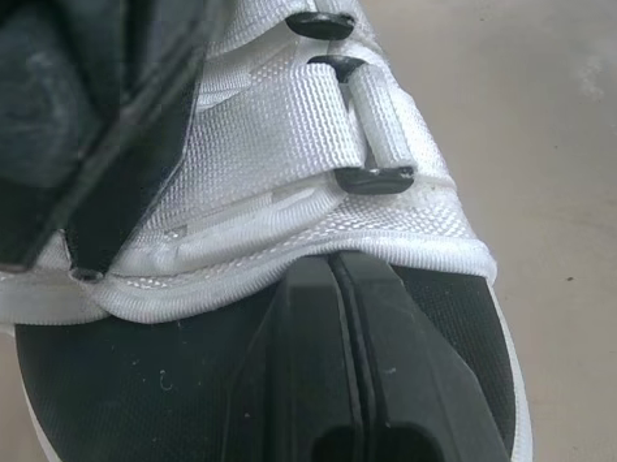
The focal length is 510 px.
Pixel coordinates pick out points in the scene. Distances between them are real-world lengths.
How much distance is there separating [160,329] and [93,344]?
0.049 ft

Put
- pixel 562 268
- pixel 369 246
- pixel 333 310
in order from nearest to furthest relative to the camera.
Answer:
pixel 333 310 < pixel 369 246 < pixel 562 268

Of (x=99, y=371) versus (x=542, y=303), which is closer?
(x=99, y=371)

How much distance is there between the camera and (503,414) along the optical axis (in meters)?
0.093

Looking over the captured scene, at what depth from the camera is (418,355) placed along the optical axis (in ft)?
0.206

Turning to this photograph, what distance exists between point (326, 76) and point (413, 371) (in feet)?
0.210

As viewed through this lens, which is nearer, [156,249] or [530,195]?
[156,249]

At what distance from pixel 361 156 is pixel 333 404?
0.175ft

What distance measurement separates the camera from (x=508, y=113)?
210 mm

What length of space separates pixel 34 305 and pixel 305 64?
7.3cm

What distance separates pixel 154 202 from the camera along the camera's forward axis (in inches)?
3.73

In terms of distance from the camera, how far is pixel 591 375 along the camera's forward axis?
12.3 centimetres

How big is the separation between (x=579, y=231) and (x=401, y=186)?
0.089 metres

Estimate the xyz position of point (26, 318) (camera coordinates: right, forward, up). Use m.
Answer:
(-0.057, 0.099, -0.018)

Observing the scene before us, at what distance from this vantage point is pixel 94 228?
0.090 metres

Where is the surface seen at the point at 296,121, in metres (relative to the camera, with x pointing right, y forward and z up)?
(-0.002, 0.098, 0.021)

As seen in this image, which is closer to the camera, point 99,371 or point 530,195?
point 99,371

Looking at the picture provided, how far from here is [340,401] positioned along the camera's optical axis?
5.8 centimetres

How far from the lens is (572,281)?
0.473 feet

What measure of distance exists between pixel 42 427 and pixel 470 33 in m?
0.259

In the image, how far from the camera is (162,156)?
0.089 m

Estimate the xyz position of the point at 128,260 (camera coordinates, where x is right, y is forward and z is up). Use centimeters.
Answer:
(-3.5, 9.6, -0.6)

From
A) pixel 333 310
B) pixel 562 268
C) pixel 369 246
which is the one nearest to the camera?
pixel 333 310
